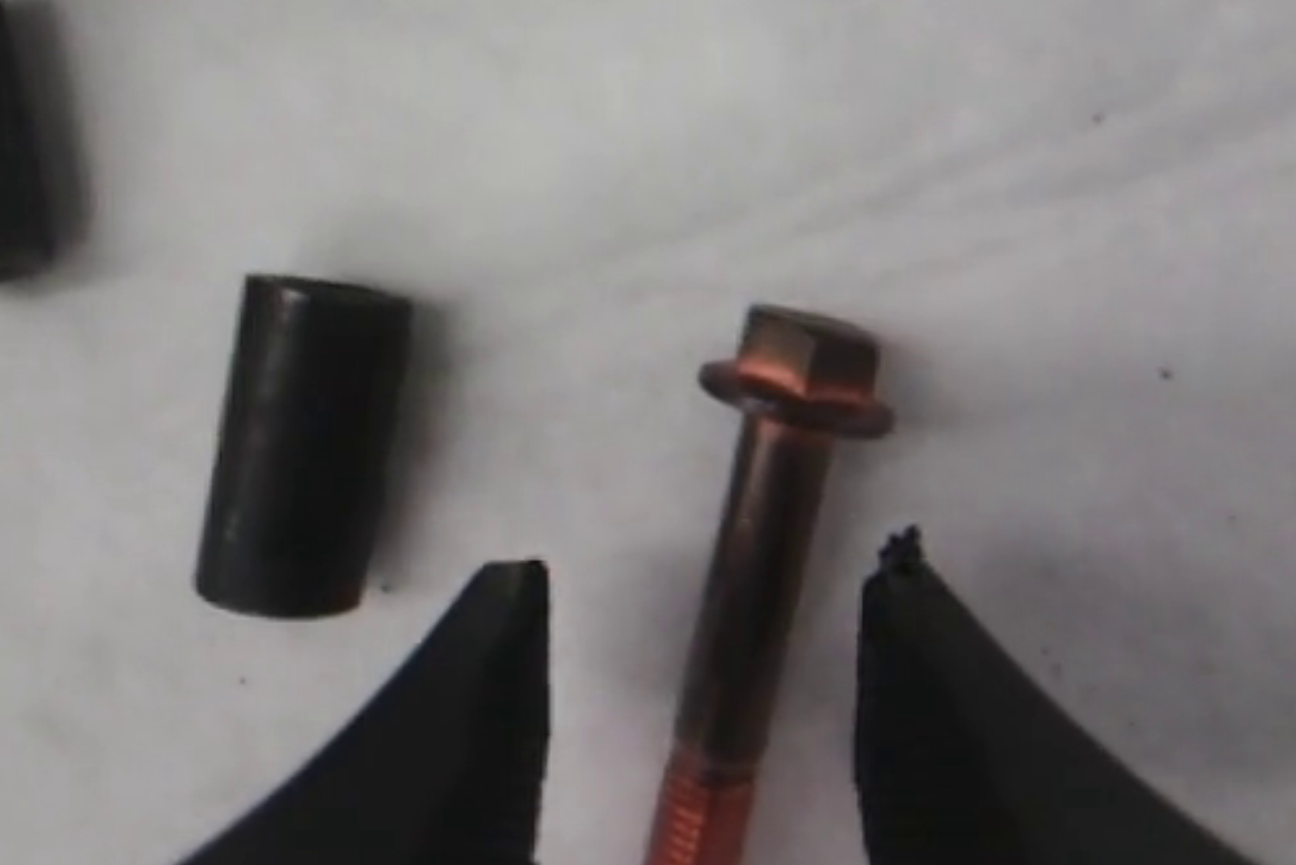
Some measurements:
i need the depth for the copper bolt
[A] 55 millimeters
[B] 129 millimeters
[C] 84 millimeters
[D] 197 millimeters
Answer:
[B]
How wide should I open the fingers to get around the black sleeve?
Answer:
18 millimeters
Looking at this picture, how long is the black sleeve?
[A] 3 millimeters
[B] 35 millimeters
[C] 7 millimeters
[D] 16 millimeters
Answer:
[B]
